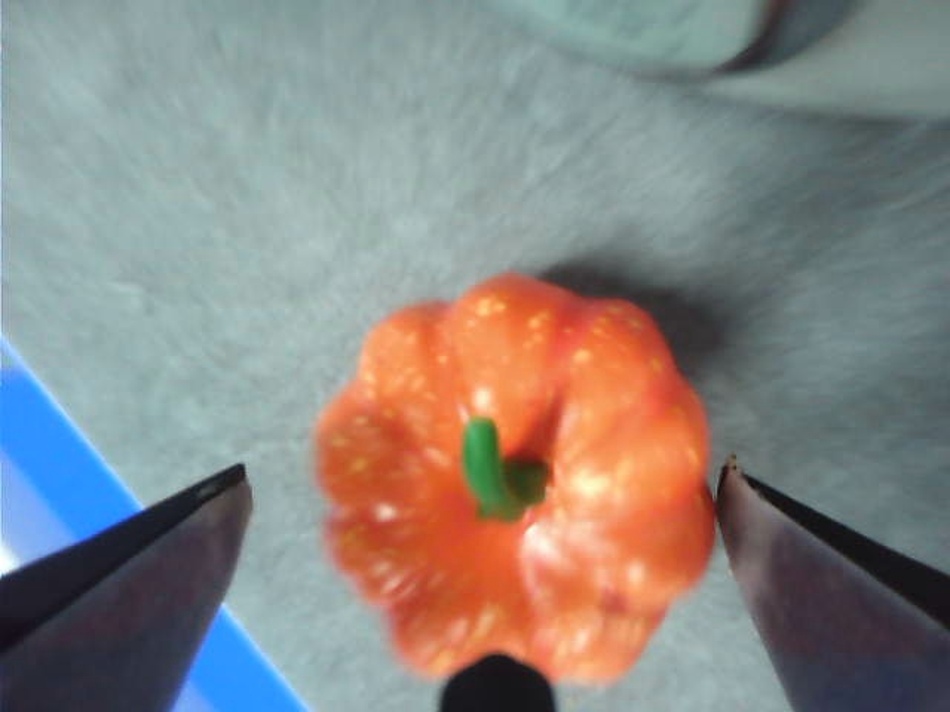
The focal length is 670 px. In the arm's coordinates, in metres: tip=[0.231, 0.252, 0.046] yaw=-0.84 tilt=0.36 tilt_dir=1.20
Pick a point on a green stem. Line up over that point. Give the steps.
Green stem: pixel (493, 470)
Spot straight below the gripper: (486, 482)
Offset right in the picture ≈ 0.005 m
Offset up in the picture ≈ 0.008 m
Picture right, in the arm's axes = (cos(yaw), sin(yaw)) = (cos(-0.84), sin(-0.84)) = (0.667, -0.745)
Picture up, in the arm's axes = (-sin(yaw), cos(yaw)) = (0.745, 0.667)
Move = offset right × picture right + offset up × picture up = 0.005 × (0.667, -0.745) + 0.008 × (0.745, 0.667) = (0.009, 0.002) m
Target = tip + move = (0.231, 0.252) + (0.009, 0.002) = (0.240, 0.254) m
Length of the move = √(0.009² + 0.002²) = 0.009 m
Lined up before the move (within 0.02 m)? 0.009 < 0.02, so yes
